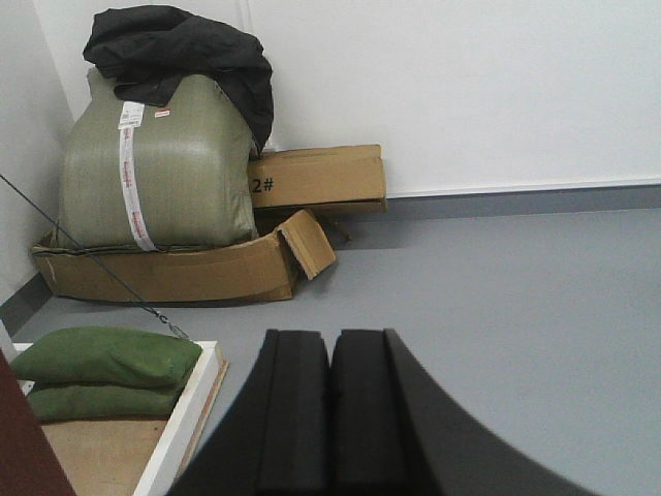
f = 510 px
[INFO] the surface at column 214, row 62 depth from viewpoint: 1.67 meters
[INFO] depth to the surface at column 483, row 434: 0.09 meters
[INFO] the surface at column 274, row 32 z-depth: 1.86 meters
